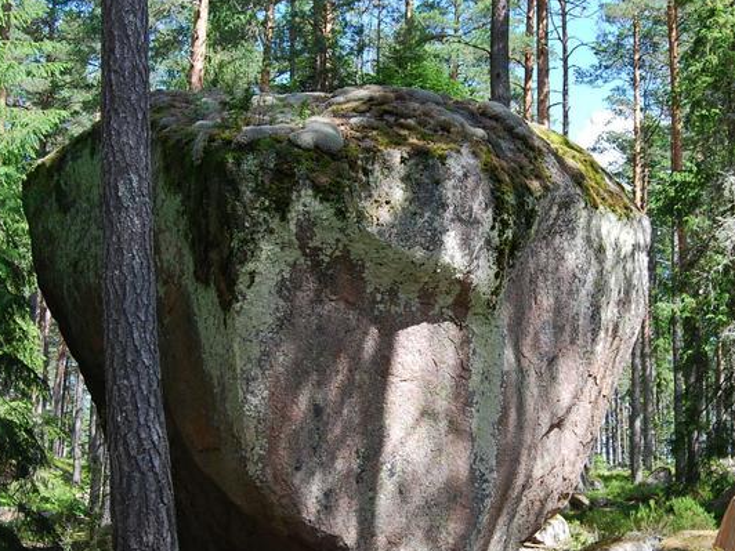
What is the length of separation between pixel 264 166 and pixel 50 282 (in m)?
3.85

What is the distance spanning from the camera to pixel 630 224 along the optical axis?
483 inches

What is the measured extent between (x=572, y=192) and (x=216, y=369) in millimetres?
4758

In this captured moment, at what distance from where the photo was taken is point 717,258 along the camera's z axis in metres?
15.9

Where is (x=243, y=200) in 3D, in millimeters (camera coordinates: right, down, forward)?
(-1124, -679, 8917)

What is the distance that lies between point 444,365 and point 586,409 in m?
3.19

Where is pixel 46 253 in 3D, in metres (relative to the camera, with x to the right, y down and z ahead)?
(-3.72, -0.24, 11.46)

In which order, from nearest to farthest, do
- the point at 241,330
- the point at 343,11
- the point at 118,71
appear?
1. the point at 118,71
2. the point at 241,330
3. the point at 343,11

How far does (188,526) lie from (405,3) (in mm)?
18614

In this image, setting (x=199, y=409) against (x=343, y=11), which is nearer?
(x=199, y=409)

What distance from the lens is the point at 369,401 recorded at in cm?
938

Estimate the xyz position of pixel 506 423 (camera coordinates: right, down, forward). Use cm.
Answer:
(155, 165, 1045)

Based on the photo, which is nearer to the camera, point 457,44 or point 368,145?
point 368,145

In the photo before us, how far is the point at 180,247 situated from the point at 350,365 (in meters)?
1.98

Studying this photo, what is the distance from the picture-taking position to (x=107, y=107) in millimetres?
6548

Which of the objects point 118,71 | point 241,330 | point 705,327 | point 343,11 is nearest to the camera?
point 118,71

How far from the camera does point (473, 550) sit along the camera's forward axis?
10.2m

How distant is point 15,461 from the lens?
12919mm

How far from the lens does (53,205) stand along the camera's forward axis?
1130 cm

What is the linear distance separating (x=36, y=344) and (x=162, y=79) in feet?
55.3

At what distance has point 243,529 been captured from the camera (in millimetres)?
9950

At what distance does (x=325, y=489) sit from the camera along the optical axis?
9123 millimetres

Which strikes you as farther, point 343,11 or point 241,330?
point 343,11
